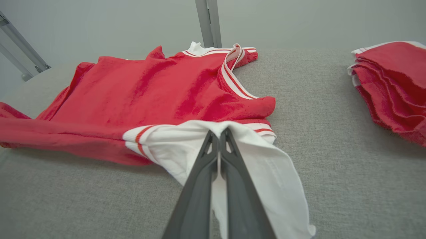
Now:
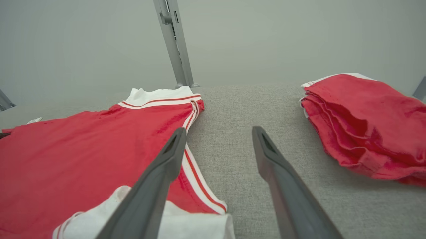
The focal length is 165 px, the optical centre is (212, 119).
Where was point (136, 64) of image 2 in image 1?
[164, 25]
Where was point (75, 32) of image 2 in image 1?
out of view
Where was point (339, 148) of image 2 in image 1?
[393, 116]
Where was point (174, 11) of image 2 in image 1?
out of view
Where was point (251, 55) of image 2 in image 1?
[289, 17]
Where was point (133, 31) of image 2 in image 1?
out of view
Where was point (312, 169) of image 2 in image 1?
[358, 136]
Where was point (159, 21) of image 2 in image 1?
out of view
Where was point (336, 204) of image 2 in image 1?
[380, 167]
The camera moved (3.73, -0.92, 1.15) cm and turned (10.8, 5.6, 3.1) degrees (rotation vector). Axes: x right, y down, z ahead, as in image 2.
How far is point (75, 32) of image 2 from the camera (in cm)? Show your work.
Same point in image 1: out of view, so can't triangulate
Depth: about 61.0 cm
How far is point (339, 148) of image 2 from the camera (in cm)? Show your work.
Same point in image 1: (393, 116)
Lens distortion: too large to triangulate
Depth: about 15.0 cm
